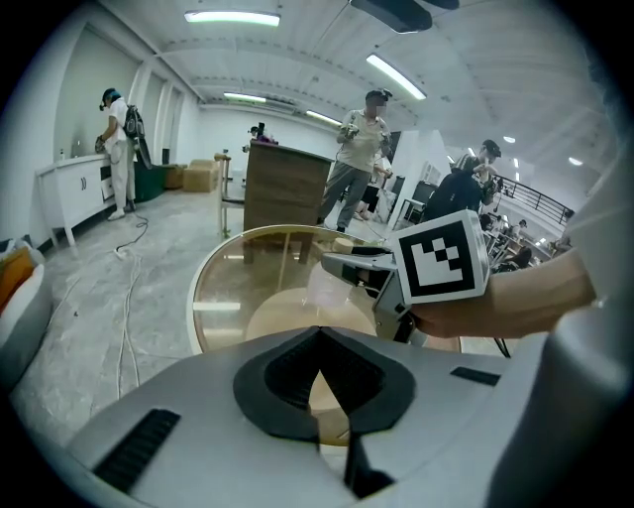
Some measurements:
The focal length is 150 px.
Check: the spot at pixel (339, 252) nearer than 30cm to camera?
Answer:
Yes.
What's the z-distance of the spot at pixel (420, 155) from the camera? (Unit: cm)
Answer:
Estimated at 274cm.
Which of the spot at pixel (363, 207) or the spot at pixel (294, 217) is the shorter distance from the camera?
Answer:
The closer one is the spot at pixel (294, 217).
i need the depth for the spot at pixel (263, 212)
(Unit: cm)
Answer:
The camera is 83cm from the spot at pixel (263, 212).
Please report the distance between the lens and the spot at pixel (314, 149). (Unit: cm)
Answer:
451cm from the camera.
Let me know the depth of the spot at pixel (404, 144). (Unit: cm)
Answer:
The camera is 328cm from the spot at pixel (404, 144).
